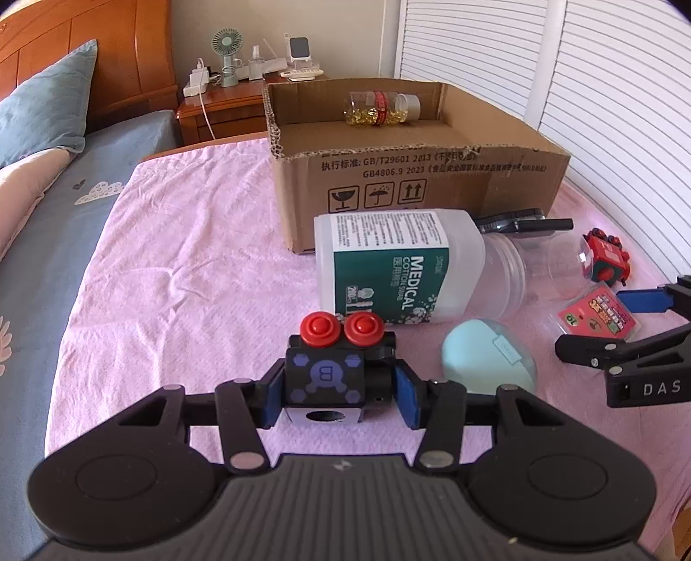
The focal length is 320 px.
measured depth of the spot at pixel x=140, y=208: 27 centimeters
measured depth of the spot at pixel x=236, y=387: 10 centimeters
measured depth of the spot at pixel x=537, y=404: 8 centimeters
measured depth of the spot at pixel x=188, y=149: 37 centimeters
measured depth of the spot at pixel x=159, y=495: 4 centimeters
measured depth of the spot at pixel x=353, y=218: 16 centimeters
